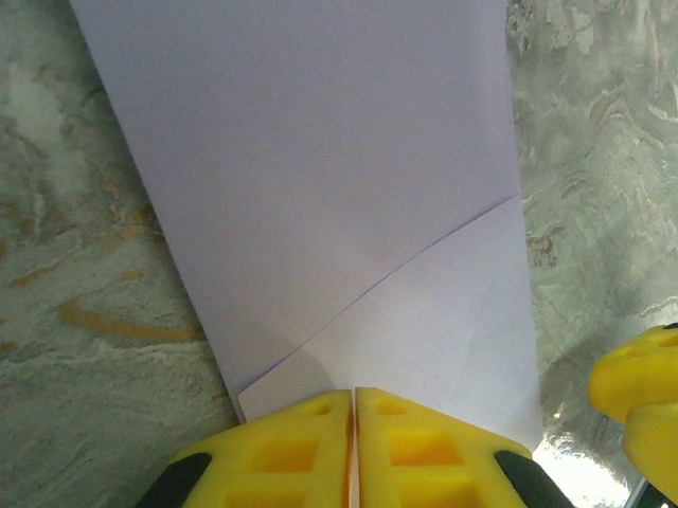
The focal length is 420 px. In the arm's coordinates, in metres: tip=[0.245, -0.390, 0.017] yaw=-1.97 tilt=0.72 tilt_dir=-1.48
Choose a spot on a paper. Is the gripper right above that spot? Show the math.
Paper: at (441, 336)
Where the gripper would land: (345, 407)
Error right in the image: about 0.032 m
Error up in the image: about 0.010 m
Image right, in the arm's axes = (cos(yaw), sin(yaw)) = (cos(-1.97), sin(-1.97)) = (-0.389, -0.921)
Image up, in the arm's axes = (-sin(yaw), cos(yaw)) = (0.921, -0.389)
Move = error right * image right + error up * image up = 0.032 * (-0.389, -0.921) + 0.010 * (0.921, -0.389) = (-0.003, -0.033) m
Target = tip + move = (0.245, -0.390) + (-0.003, -0.033) = (0.242, -0.423) m
Length of the move = sqrt((-0.003)^2 + (-0.033)^2) = 0.033 m
Lined up (within 0.02 m)? 0.033 >= 0.02, so no
